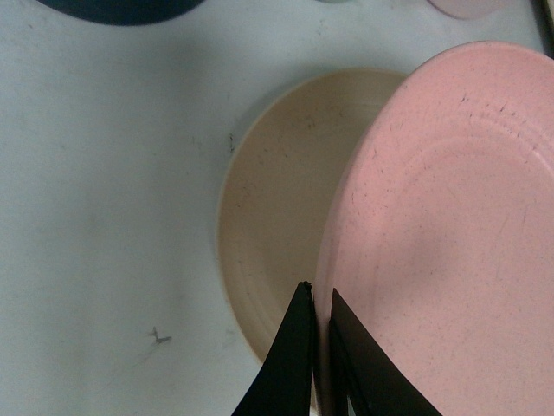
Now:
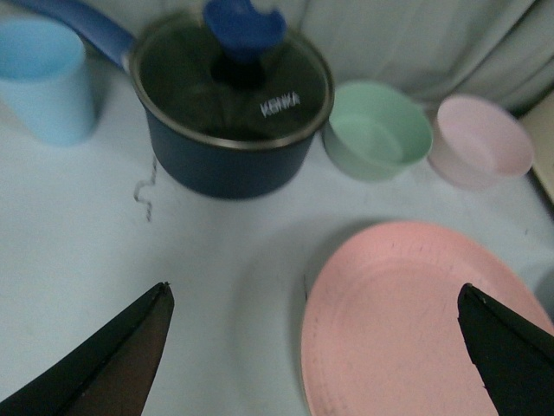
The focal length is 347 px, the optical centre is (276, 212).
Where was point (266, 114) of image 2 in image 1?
out of view
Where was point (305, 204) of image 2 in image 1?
[233, 35]
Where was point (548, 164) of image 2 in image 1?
out of view
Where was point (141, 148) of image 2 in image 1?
out of view
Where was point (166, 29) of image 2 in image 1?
out of view
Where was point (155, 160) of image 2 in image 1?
out of view
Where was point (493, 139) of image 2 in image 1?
out of view
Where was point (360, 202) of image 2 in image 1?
[312, 32]
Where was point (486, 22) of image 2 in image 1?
out of view
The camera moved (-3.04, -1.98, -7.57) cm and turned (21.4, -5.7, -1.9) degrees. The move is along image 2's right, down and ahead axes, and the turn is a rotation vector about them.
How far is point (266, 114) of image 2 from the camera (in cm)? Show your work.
Match in image 1: out of view, so can't triangulate
Estimated depth ≈ 26.5 cm
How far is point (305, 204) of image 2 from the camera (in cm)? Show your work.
Match in image 1: (233, 35)
Lens distortion: small
Without the rotation = (233, 35) rotated by (-21.4, 5.7, 1.9) degrees = (274, 178)
Parallax in x = 274 − 305 = -31 px
Pixels from centre = 274 − 276 = -2 px
Depth = (focal length × move right − pixels from centre × move ahead) ÷ parallax = (347 × (-3.04) − (-2) × (-7.57)) ÷ (-31) = (-1054.88 − 15.14) ÷ (-31) = -1070.02 ÷ (-31) = 34.5 cm
